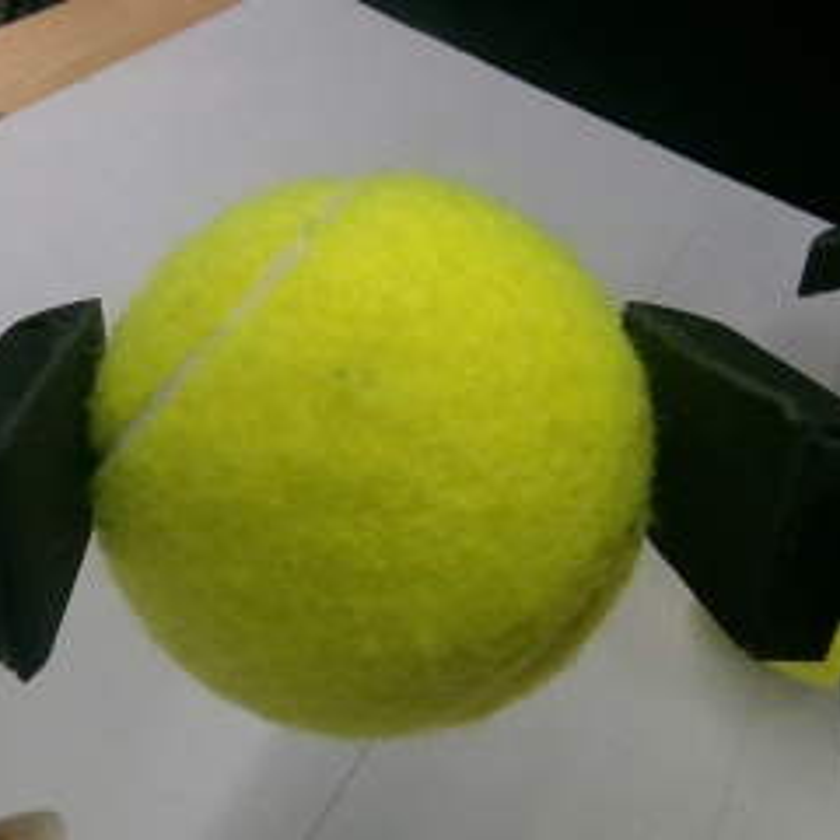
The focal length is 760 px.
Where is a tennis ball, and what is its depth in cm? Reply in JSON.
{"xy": [369, 407], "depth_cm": 7.9}
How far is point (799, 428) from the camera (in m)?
0.078
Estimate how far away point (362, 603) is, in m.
0.081
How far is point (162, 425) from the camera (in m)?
0.087
